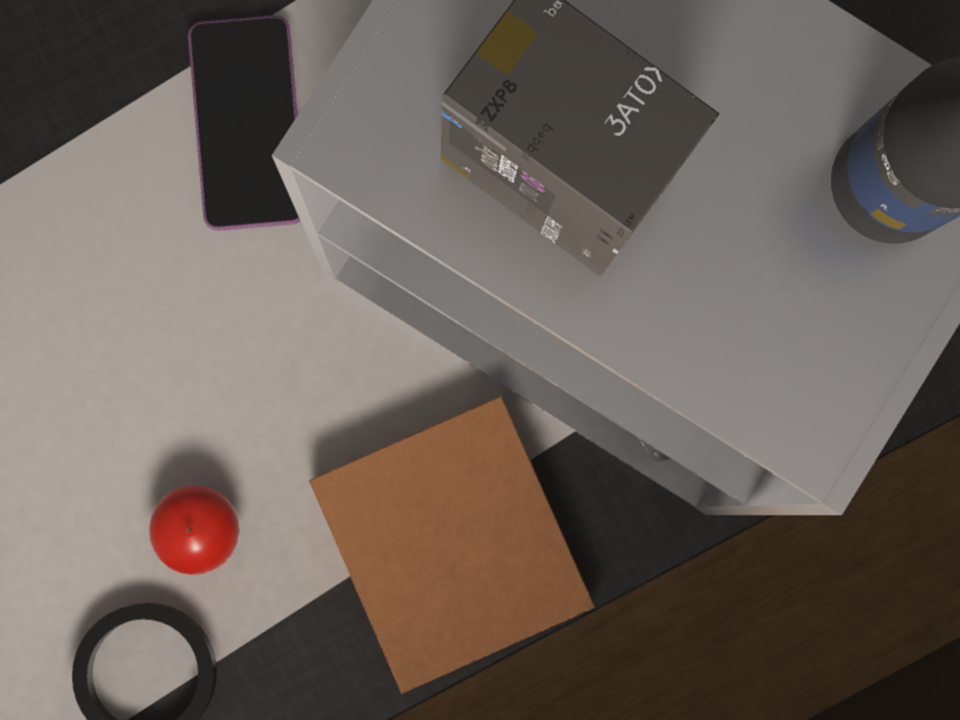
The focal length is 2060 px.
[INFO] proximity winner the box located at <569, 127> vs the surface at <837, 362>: The box located at <569, 127>.
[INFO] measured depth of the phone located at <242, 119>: 1.46 m.
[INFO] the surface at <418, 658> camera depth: 1.40 m.
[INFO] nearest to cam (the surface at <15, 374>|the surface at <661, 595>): The surface at <15, 374>.
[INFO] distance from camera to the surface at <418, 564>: 1.41 m.
